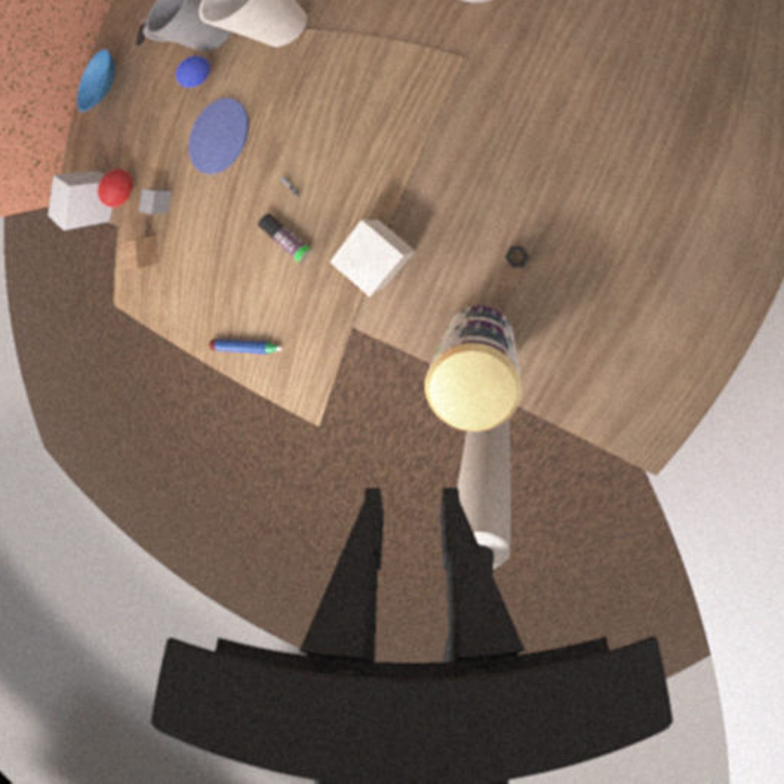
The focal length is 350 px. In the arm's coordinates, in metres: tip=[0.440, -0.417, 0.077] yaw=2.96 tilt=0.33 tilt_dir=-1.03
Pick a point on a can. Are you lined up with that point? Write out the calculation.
Can: at (474, 371)
Going straight down, the gripper lands at: (448, 382)
Error right in the image ≈ 0.017 m
Error up in the image ≈ 0.009 m
Image right, in the arm's axes = (cos(yaw), sin(yaw)) = (cos(2.96), sin(2.96)) = (-0.984, 0.181)
Image up, in the arm's axes = (-sin(yaw), cos(yaw)) = (-0.181, -0.984)
Move = error right × image right + error up × image up = 0.017 × (-0.984, 0.181) + 0.009 × (-0.181, -0.984) = (-0.018, -0.006) m
New position = tip + move = (0.440, -0.417) + (-0.018, -0.006) = (0.422, -0.423) m
Length of the move = √((-0.018)² + (-0.006)²) = 0.019 m
Lined up (within 0.02 m)? 0.019 < 0.02, so yes
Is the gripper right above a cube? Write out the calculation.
Cube: at (372, 255)
Going straight down, the gripper lands at: (448, 382)
Error right in the image ≈ -0.074 m
Error up in the image ≈ 0.076 m
Image right, in the arm's axes = (cos(yaw), sin(yaw)) = (cos(2.96), sin(2.96)) = (-0.984, 0.181)
Image up, in the arm's axes = (-sin(yaw), cos(yaw)) = (-0.181, -0.984)
Move = error right × image right + error up × image up = -0.074 × (-0.984, 0.181) + 0.076 × (-0.181, -0.984) = (0.059, -0.088) m
New position = tip + move = (0.440, -0.417) + (0.059, -0.088) = (0.499, -0.505) m
Length of the move = √(0.059² + (-0.088)²) = 0.106 m
Lined up (within 0.02 m)? 0.106 ≥ 0.02, so no
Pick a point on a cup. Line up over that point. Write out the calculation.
Cup: at (263, 25)
Going straight down, the gripper lands at: (448, 382)
Error right in the image ≈ -0.176 m
Error up in the image ≈ 0.324 m
Image right, in the arm's axes = (cos(yaw), sin(yaw)) = (cos(2.96), sin(2.96)) = (-0.984, 0.181)
Image up, in the arm's axes = (-sin(yaw), cos(yaw)) = (-0.181, -0.984)
Move = error right × image right + error up × image up = -0.176 × (-0.984, 0.181) + 0.324 × (-0.181, -0.984) = (0.115, -0.351) m
New position = tip + move = (0.440, -0.417) + (0.115, -0.351) = (0.555, -0.768) m
Length of the move = √(0.115² + (-0.351)²) = 0.369 m
Lined up before the move (within 0.02 m)? 0.369 ≥ 0.02, so no
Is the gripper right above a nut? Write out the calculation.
Nut: at (516, 264)
Going straight down, the gripper lands at: (448, 382)
Error right in the image ≈ 0.046 m
Error up in the image ≈ 0.069 m
Image right, in the arm's axes = (cos(yaw), sin(yaw)) = (cos(2.96), sin(2.96)) = (-0.984, 0.181)
Image up, in the arm's axes = (-sin(yaw), cos(yaw)) = (-0.181, -0.984)
Move = error right × image right + error up × image up = 0.046 × (-0.984, 0.181) + 0.069 × (-0.181, -0.984) = (-0.058, -0.060) m
New position = tip + move = (0.440, -0.417) + (-0.058, -0.060) = (0.382, -0.477) m
Length of the move = √((-0.058)² + (-0.060)²) = 0.083 m
Lined up (within 0.02 m)? 0.083 ≥ 0.02, so no
